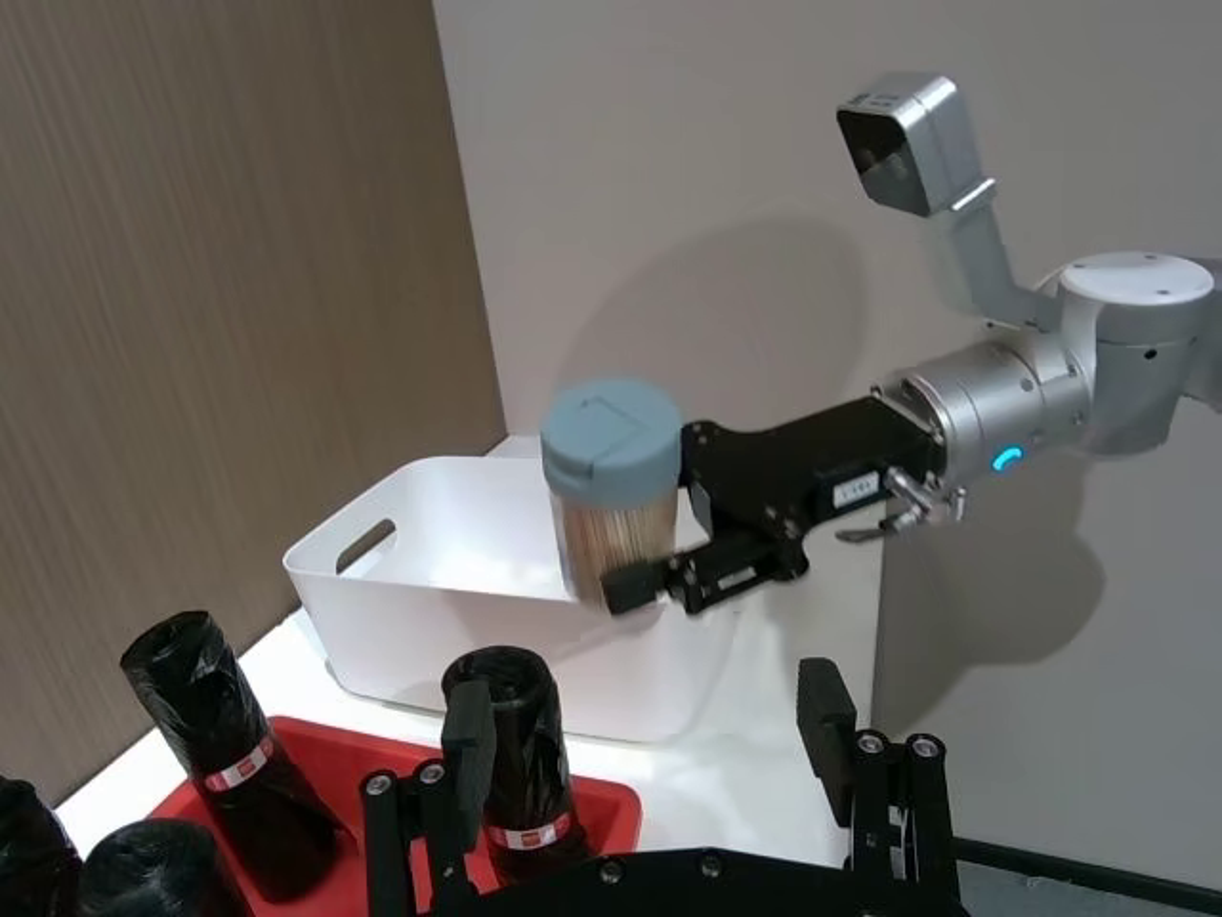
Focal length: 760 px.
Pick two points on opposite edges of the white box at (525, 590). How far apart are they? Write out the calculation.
Physical size ≈ 34.3 cm
Edge pixels: (288, 552), (736, 625)
Size in the image = √((736 − 288)² + (625 − 552)²) = 454 px
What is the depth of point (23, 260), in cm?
45.8
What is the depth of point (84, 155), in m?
0.489
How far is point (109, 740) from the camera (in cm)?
52.1
